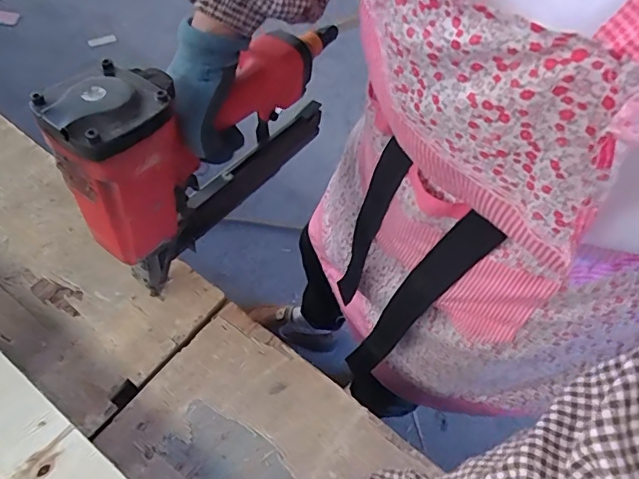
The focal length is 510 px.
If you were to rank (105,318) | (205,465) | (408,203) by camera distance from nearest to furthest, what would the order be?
(408,203), (205,465), (105,318)

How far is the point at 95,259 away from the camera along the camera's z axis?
0.536 m

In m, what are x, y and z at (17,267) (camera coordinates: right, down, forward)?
(-0.318, 0.029, 0.519)

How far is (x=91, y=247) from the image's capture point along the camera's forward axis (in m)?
0.541

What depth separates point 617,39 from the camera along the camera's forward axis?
16.4cm

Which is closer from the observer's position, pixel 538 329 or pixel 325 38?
pixel 538 329

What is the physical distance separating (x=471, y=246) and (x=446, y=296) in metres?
0.061

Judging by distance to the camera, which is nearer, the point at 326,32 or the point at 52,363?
the point at 52,363

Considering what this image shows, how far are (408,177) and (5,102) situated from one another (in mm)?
1335

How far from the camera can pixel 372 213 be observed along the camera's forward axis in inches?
18.21

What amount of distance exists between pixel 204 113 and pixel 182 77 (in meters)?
0.033

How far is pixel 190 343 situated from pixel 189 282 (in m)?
0.066

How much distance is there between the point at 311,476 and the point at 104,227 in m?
0.279

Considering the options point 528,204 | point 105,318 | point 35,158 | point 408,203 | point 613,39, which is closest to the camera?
point 613,39

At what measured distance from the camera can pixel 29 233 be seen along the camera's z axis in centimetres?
53.7

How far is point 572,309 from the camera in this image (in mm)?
386

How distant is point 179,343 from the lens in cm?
50.4

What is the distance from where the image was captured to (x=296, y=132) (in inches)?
24.25

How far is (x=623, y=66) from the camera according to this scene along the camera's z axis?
0.166 m

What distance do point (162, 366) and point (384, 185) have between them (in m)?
0.271

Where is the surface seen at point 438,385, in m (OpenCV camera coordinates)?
(0.131, 0.164, 0.590)

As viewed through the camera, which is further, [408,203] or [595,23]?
[408,203]

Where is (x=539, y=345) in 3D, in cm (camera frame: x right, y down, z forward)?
(17.3, 8.4, 42.4)
